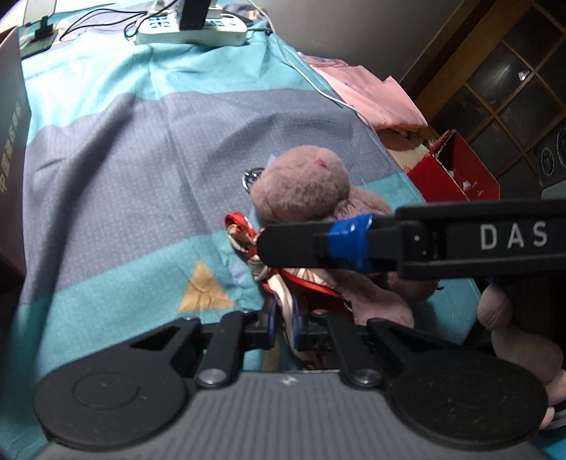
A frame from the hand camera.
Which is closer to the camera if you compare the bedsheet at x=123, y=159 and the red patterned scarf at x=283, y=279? The red patterned scarf.
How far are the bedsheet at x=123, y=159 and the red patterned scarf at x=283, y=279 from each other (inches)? ~6.1 in.
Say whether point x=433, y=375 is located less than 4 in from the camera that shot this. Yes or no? Yes.
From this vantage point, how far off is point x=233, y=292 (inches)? ~6.3 in.
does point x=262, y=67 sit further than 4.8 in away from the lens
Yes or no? Yes.
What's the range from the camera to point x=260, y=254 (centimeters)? ~11.1 cm.
